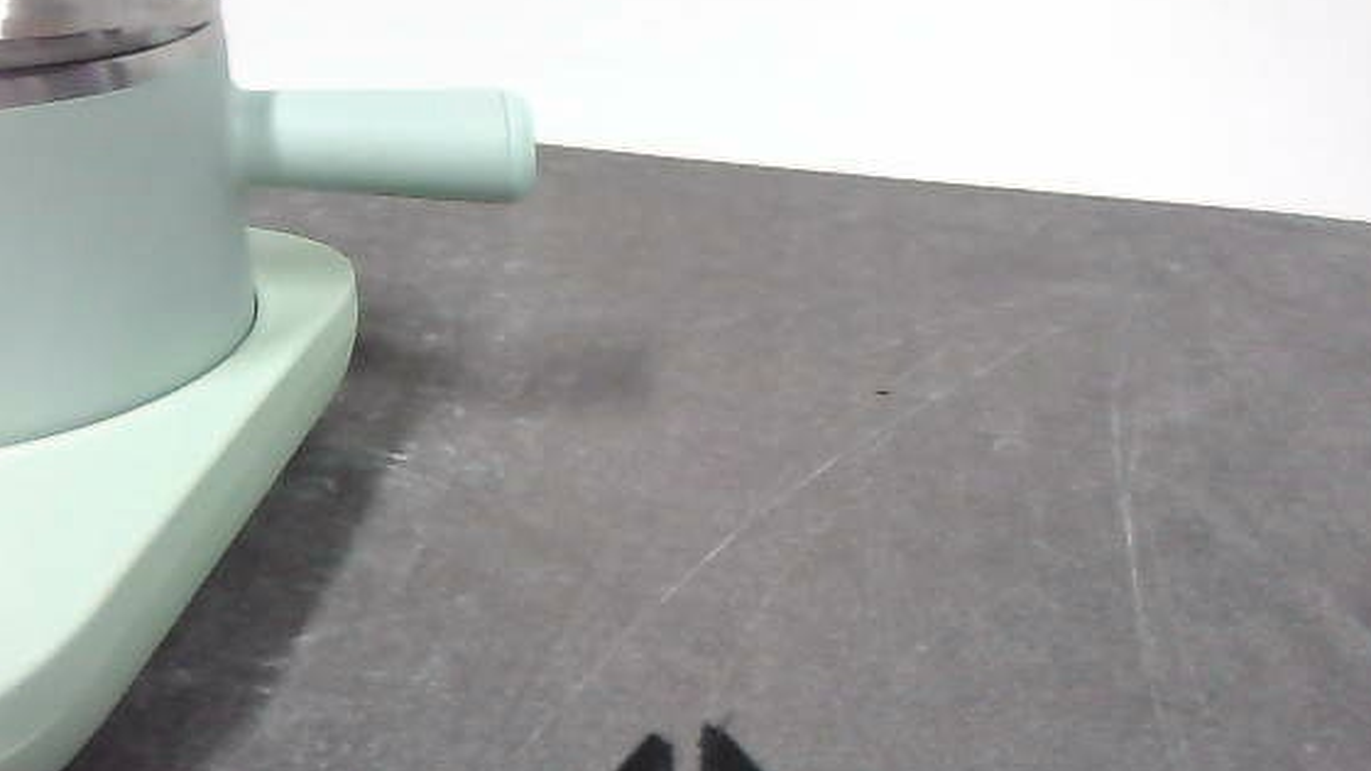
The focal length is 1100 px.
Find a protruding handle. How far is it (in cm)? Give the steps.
Location: (461, 143)
Edges: (238, 145), (534, 145)
Size in the image = 534 − 238 = 296 px
Physical size ≈ 8.0 cm
Distance = focal length × physical size / size in the image = 1100 × 8.0 / 296 = 29.7 cm
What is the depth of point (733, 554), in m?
0.348
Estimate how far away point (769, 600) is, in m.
0.331
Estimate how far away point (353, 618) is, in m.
0.309
